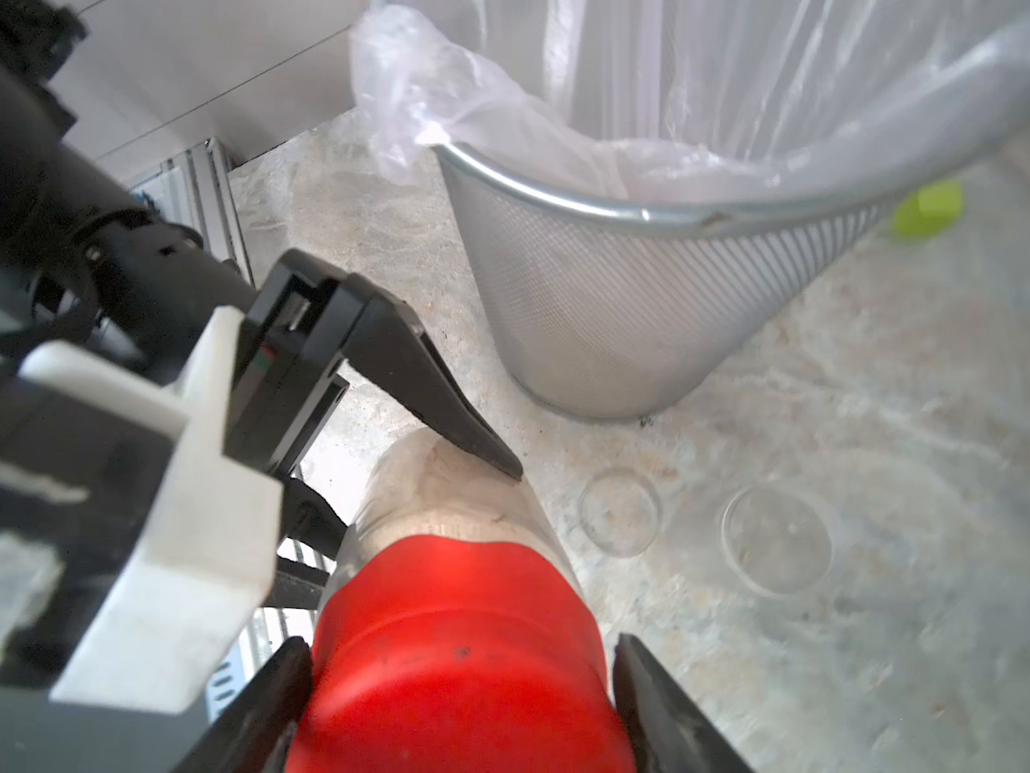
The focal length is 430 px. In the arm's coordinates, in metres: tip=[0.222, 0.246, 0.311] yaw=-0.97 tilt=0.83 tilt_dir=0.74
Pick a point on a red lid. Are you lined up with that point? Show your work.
Red lid: pixel (460, 655)
Going straight down, the gripper lands at: (454, 657)
Gap right in the picture ≈ 0.004 m
Gap up in the picture ≈ 0.003 m
Picture right, in the arm's axes = (cos(yaw), sin(yaw)) = (cos(-0.97), sin(-0.97)) = (0.565, -0.825)
Picture up, in the arm's axes = (-sin(yaw), cos(yaw)) = (0.825, 0.565)
Move = gap right × picture right + gap up × picture up = 0.004 × (0.565, -0.825) + 0.003 × (0.825, 0.565) = (0.005, -0.002) m
New position = tip + move = (0.222, 0.246) + (0.005, -0.002) = (0.227, 0.244) m
Length of the move = √(0.005² + (-0.002)²) = 0.005 m
Lined up (within 0.02 m)? 0.005 < 0.02, so yes
